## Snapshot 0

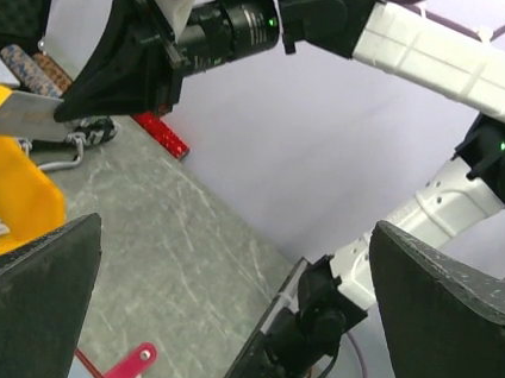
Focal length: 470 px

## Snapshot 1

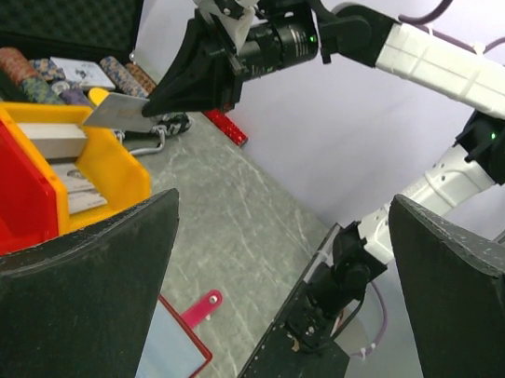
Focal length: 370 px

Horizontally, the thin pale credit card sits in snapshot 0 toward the left.
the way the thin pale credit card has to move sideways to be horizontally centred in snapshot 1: right.
